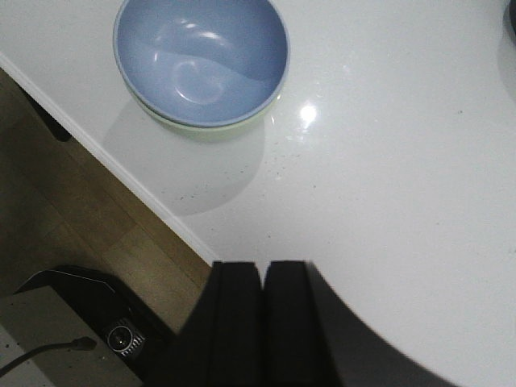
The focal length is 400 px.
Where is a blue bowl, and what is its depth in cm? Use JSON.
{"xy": [205, 62], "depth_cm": 36.9}
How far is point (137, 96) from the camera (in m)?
0.303
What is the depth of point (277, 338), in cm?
8.4
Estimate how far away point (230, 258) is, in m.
0.322
